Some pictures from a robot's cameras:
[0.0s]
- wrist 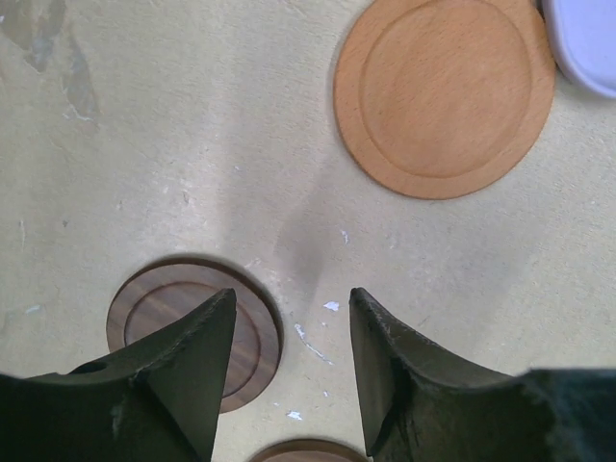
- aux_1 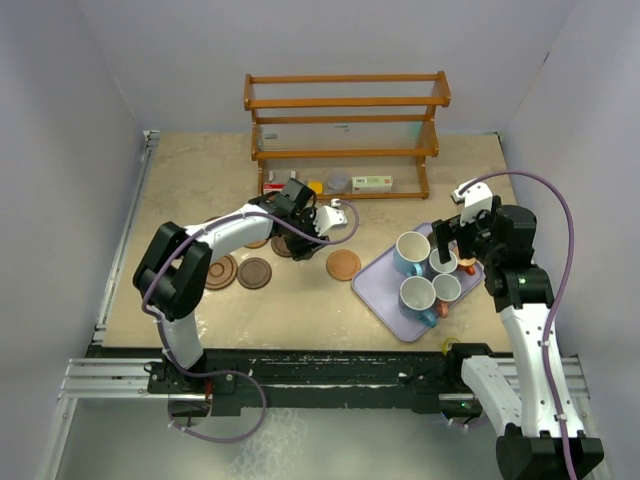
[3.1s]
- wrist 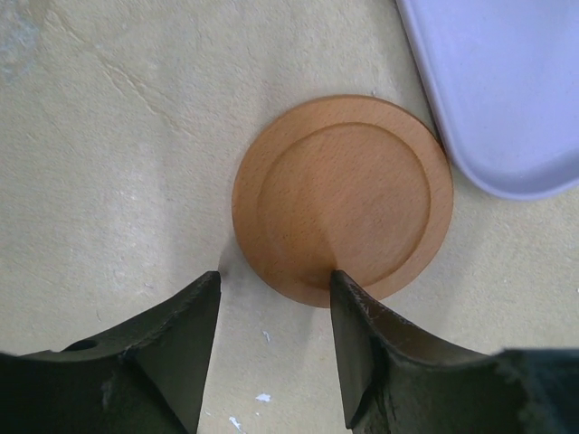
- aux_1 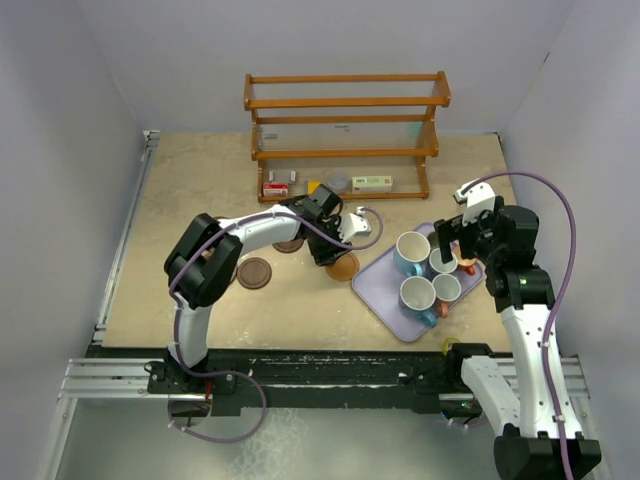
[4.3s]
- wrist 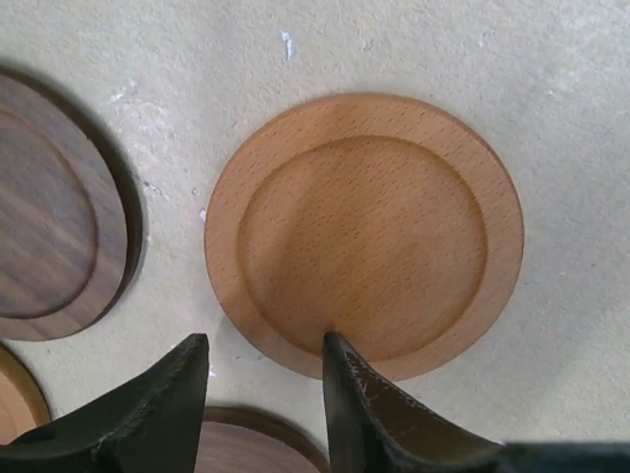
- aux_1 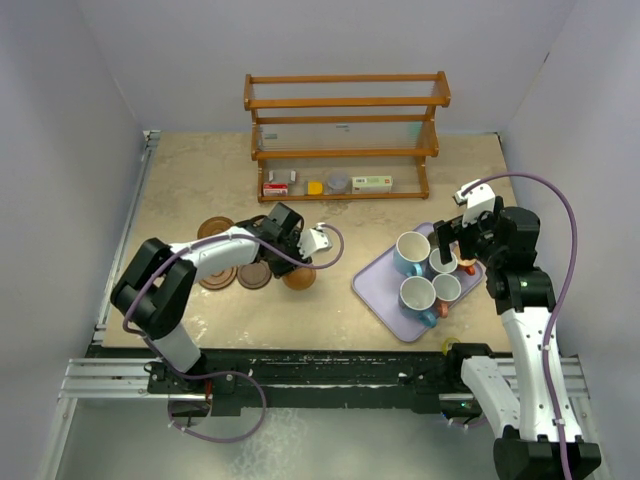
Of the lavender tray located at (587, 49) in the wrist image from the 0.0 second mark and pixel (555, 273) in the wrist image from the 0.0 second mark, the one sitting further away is pixel (555, 273) in the wrist image from the 0.0 second mark.
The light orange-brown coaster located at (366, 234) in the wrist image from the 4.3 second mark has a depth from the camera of 0.135 m.
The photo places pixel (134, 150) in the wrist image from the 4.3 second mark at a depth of 0.137 m.
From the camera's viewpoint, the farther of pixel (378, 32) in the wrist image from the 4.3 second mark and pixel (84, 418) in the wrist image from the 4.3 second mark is pixel (378, 32) in the wrist image from the 4.3 second mark.
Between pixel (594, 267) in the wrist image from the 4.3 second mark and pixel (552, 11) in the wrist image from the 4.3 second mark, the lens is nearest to pixel (552, 11) in the wrist image from the 4.3 second mark.
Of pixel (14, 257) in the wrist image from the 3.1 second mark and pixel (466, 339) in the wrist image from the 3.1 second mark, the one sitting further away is pixel (466, 339) in the wrist image from the 3.1 second mark.
